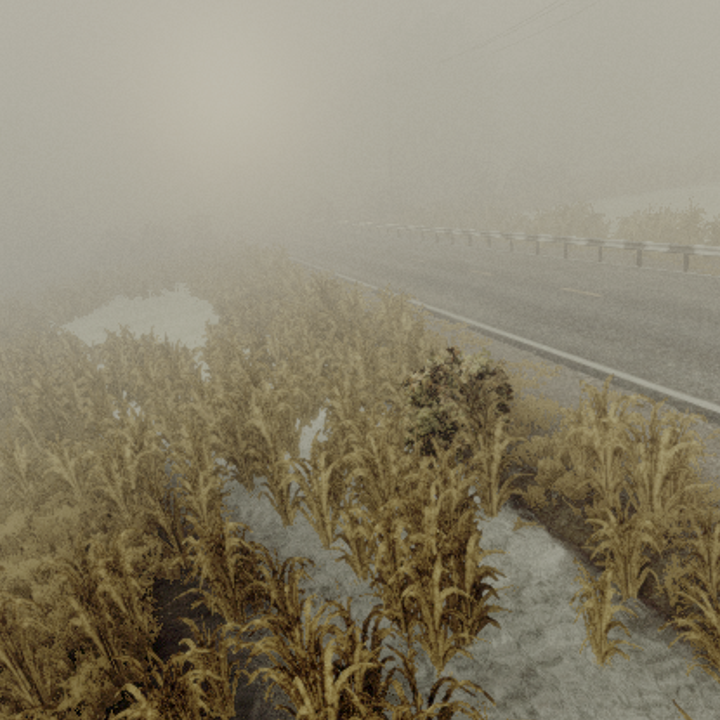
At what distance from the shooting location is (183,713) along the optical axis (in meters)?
4.64

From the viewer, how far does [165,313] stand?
107ft

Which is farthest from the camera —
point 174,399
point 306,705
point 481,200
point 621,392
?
point 481,200

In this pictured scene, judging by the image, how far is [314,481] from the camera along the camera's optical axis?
25.6ft

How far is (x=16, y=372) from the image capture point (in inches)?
629

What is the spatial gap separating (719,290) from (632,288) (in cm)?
223

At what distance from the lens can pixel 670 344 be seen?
12227mm

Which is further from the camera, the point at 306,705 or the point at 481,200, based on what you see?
the point at 481,200

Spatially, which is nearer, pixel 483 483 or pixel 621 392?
pixel 483 483

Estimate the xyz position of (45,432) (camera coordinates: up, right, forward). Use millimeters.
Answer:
(-1873, -7879, 13844)

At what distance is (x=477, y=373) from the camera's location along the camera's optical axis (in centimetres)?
937

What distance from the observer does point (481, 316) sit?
56.0ft

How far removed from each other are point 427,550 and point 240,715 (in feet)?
9.19

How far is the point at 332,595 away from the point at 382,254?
26.7 meters

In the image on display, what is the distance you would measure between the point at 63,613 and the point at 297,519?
11.8 feet

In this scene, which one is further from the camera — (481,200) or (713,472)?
(481,200)

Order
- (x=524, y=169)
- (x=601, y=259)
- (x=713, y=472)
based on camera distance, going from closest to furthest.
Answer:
(x=713, y=472)
(x=601, y=259)
(x=524, y=169)
